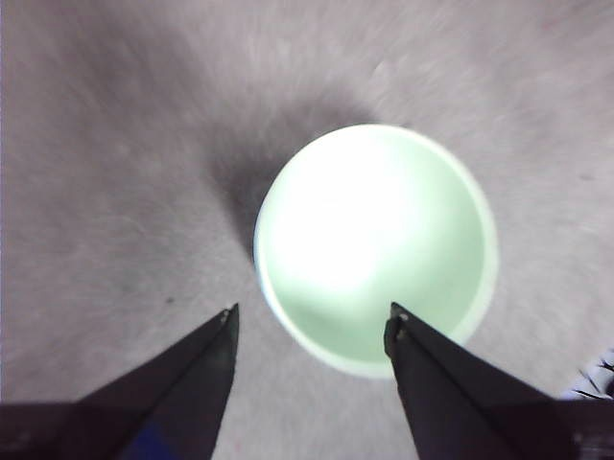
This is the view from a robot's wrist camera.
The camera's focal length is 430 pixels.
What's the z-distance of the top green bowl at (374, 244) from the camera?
Approx. 31.9 cm

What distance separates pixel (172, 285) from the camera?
Approx. 29.8 cm

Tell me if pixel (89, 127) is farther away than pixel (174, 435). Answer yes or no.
Yes

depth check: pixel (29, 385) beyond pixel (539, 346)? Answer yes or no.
No

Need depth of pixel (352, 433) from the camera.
Approx. 31.8 cm

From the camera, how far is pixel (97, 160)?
Approx. 29.4 cm

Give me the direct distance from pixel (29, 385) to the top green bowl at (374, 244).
Approx. 24.5 cm

